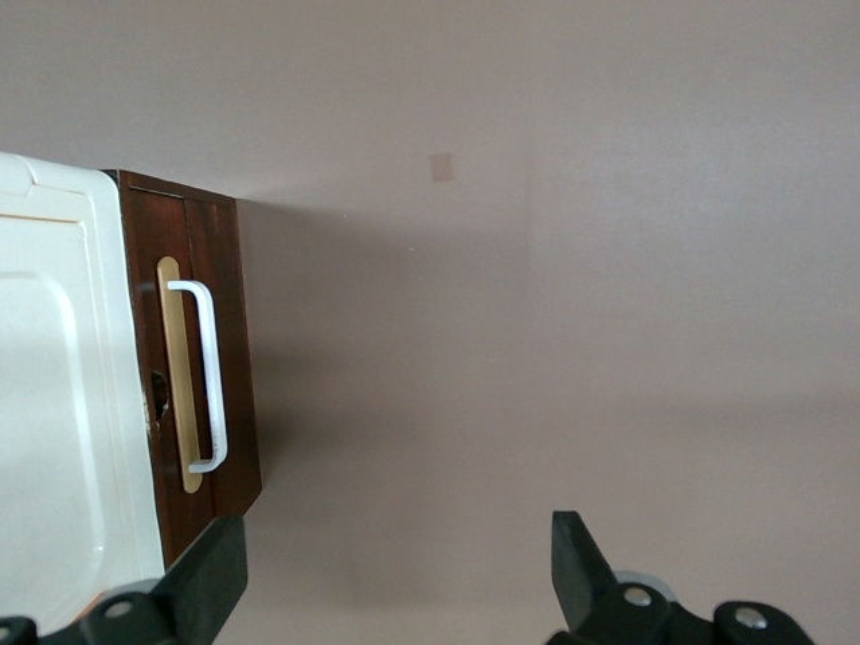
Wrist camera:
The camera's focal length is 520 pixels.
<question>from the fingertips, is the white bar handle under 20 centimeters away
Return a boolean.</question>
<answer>false</answer>
